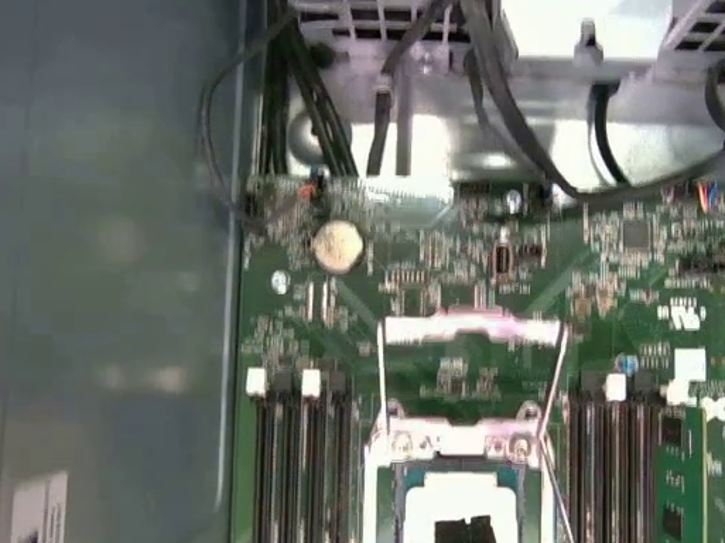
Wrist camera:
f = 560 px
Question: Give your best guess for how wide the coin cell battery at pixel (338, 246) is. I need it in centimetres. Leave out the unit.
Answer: 2.1

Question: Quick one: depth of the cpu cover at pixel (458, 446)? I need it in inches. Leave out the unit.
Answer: 8.6

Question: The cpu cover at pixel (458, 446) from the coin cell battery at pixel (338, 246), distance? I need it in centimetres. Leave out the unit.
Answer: 9.2

